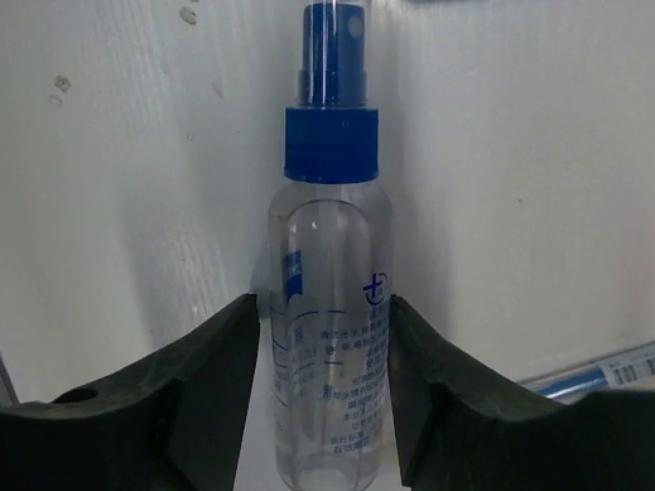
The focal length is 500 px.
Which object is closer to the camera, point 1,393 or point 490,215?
point 490,215

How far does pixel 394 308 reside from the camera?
5.10 inches

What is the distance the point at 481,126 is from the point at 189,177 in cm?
8.0

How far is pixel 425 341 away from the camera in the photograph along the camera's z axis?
10.3 cm

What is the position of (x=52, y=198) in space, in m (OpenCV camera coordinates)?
(-0.078, -0.013, 0.142)

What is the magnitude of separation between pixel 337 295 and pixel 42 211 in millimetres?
91

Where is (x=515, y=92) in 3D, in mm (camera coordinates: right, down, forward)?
(49, -40, 126)

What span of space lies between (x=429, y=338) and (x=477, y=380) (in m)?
0.023

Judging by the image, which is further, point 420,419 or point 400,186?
point 400,186

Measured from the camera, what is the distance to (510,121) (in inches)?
5.08

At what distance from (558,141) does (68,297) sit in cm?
14.9

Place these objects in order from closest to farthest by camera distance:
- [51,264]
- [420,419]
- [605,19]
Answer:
[420,419] → [605,19] → [51,264]

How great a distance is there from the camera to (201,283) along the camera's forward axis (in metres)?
0.149

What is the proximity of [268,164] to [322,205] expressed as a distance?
0.097ft

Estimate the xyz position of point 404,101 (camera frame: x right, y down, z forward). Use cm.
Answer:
(2.0, -3.7, 12.8)

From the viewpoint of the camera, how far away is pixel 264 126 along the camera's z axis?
0.132 metres

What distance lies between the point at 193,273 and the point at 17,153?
0.058 metres

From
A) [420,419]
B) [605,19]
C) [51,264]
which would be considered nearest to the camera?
[420,419]

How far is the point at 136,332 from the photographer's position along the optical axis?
0.156 meters

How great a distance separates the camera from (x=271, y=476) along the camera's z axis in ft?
0.570

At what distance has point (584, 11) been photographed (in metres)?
0.119

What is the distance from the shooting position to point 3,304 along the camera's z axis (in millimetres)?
155
